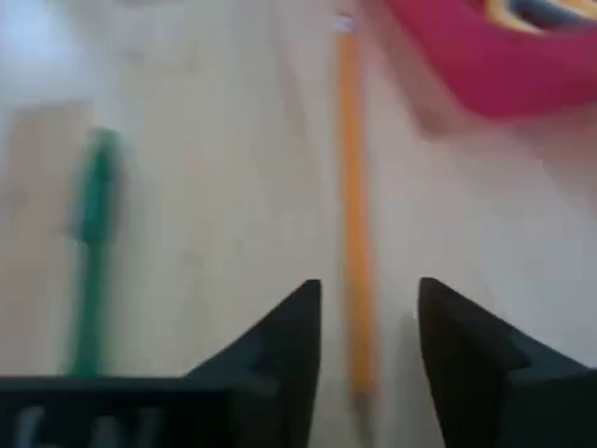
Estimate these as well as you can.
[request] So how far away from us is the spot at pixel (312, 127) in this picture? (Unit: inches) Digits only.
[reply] 6.7
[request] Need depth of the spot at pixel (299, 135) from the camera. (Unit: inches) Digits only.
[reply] 6.6
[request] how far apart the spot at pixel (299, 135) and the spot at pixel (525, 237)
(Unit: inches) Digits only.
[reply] 3.7
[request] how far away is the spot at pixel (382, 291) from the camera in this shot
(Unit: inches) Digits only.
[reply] 4.9
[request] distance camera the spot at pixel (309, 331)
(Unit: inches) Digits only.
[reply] 3.2
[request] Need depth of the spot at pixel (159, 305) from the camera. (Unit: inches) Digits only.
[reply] 5.2
